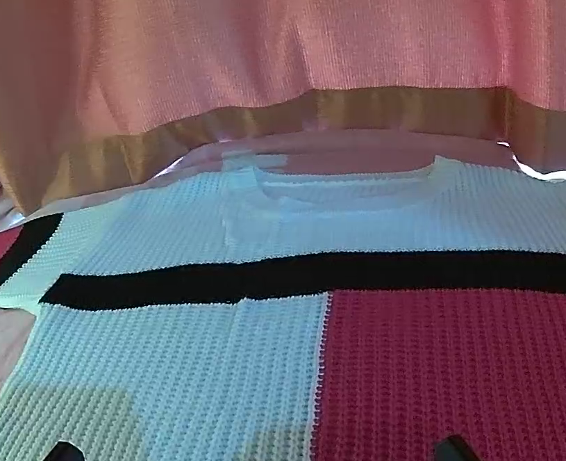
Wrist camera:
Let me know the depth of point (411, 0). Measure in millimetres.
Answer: About 390 mm
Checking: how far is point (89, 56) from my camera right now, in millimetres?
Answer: About 425 mm
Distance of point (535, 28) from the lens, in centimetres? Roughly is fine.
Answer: About 34 cm
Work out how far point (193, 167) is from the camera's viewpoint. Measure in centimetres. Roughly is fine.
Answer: About 52 cm
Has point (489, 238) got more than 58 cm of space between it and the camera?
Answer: Nope
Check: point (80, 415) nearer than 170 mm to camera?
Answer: Nope
